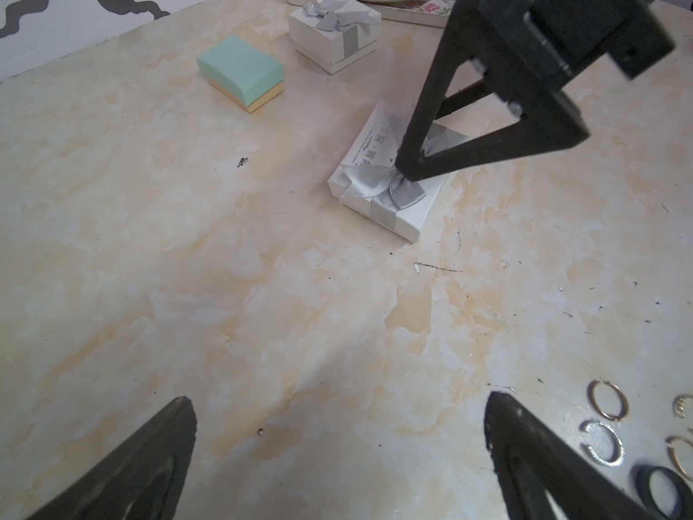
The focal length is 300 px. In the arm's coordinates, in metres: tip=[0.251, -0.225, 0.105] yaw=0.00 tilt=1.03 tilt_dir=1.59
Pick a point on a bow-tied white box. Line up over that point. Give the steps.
Bow-tied white box: pixel (387, 205)
Going straight down, the gripper lands at: (342, 429)
Offset right in the picture ≈ 0.032 m
Offset up in the picture ≈ 0.122 m
Picture right, in the arm's axes = (cos(yaw), sin(yaw)) = (cos(0.00), sin(0.00)) = (1.000, 0.000)
Picture up, in the arm's axes = (-sin(yaw), cos(yaw)) = (0.000, 1.000)
Move = offset right × picture right + offset up × picture up = 0.032 × (1.000, 0.000) + 0.122 × (0.000, 1.000) = (0.032, 0.122) m
Target = tip + move = (0.251, -0.225) + (0.032, 0.122) = (0.283, -0.103) m
Length of the move = √(0.032² + 0.122²) = 0.126 m
Lined up already (within 0.02 m)? 0.126 ≥ 0.02, so no
